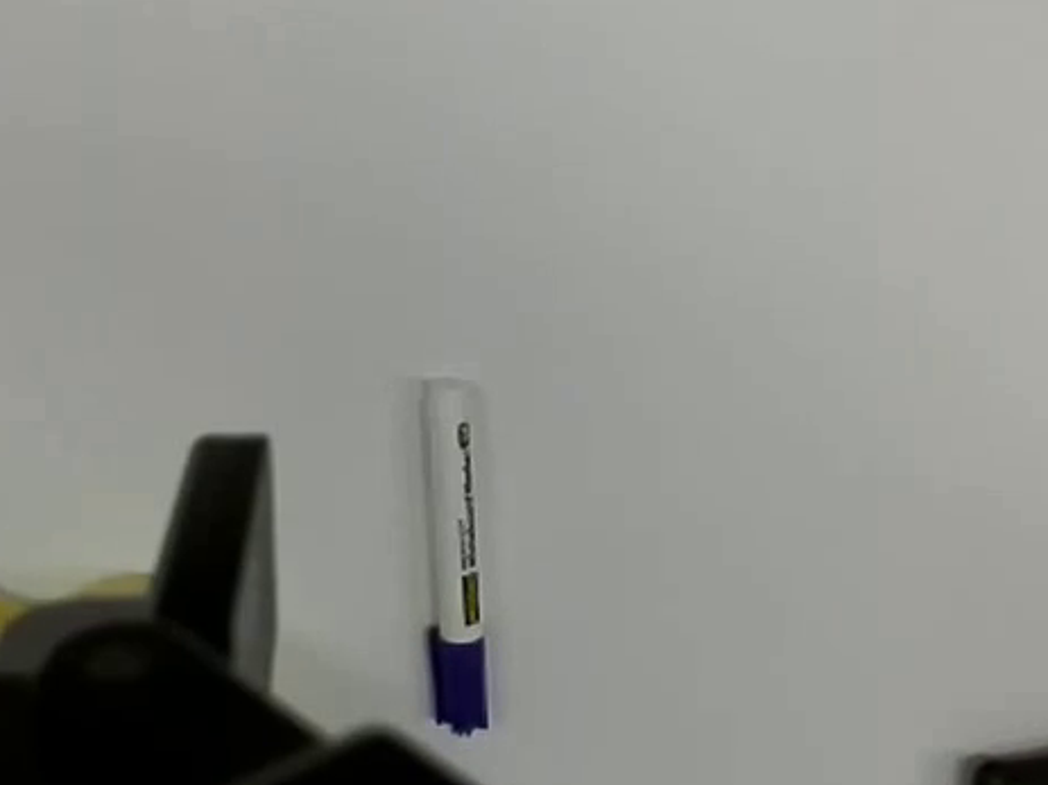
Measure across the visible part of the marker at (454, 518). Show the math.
Physical size ≈ 13.0 cm
Opposite edges: (451, 380), (461, 733)
Apparent size = √((461 - 451)² + (733 - 380)²) = 353 px
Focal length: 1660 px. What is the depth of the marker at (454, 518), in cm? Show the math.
Depth = focal length × physical size / apparent size = 1660 × 13.0 / 353 = 61.1 cm
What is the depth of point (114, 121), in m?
0.54
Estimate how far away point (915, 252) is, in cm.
57.0
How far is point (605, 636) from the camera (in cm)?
60.3
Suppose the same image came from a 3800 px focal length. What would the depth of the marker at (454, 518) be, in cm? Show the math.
Depth = focal length × physical size / apparent size = 3800 × 13.0 / 353 = 139.9 cm
